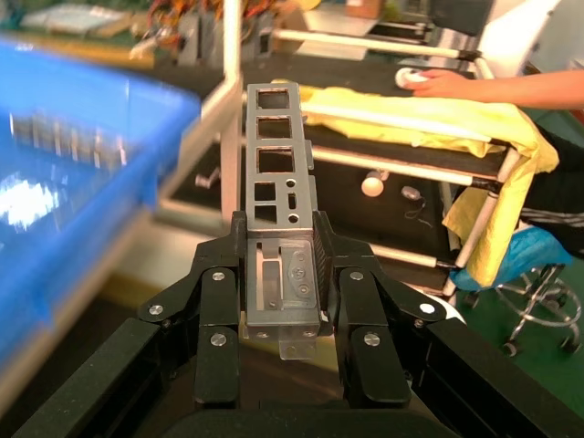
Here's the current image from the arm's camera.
Prompt: Need depth of the point at [507, 273] from the camera.
A: 246.6 centimetres
B: 119.6 centimetres
C: 58.0 centimetres
Response: B: 119.6 centimetres

Prompt: If you measured straight from the point at [521, 251] to the point at [380, 327] with a ruler, what would you get?
A: 408.4 centimetres
B: 224.6 centimetres
C: 67.9 centimetres
D: 123.5 centimetres
Response: D: 123.5 centimetres

Prompt: How far is the point at [473, 283] located from the point at [352, 59]?
A: 43.5 centimetres
B: 163.9 centimetres
C: 84.4 centimetres
D: 318.2 centimetres
Response: C: 84.4 centimetres

